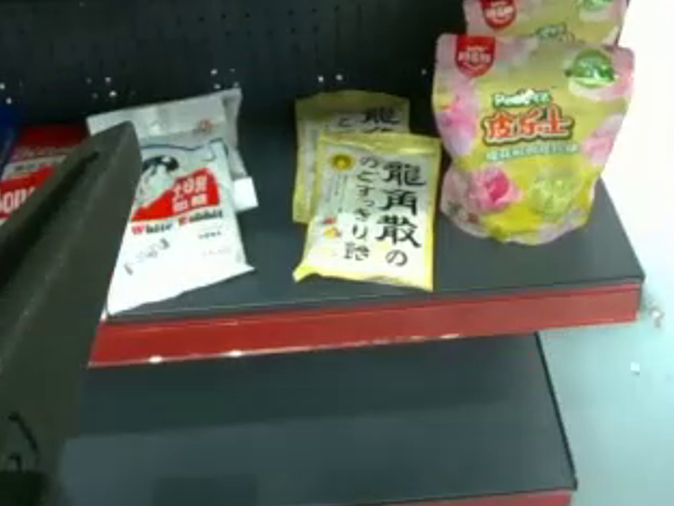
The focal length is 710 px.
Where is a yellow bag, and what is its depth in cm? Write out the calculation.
Pixel: (377, 169)
Endpoints: (314, 203), (434, 213)
Size in the image = √((434 − 314)² + (213 − 203)²) = 120 px
True size ≈ 12.0 cm
Depth = focal length × true size ÷ size in the image = 710 × 12.0 ÷ 120 = 71.0 cm
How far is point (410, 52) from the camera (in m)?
0.818
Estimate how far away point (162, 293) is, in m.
0.662
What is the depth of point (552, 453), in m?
0.958
